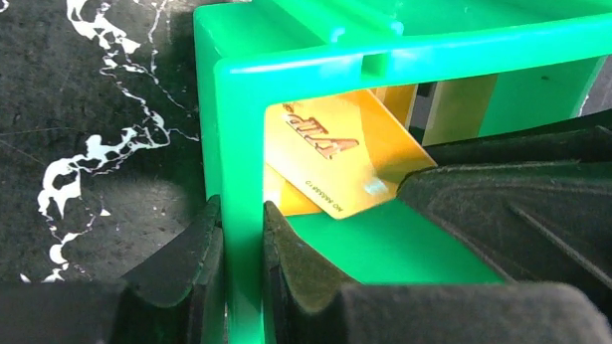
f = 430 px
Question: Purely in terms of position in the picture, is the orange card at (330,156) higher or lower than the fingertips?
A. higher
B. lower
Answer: A

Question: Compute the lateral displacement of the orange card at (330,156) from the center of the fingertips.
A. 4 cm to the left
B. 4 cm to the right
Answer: B

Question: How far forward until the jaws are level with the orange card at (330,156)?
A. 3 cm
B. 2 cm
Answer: A

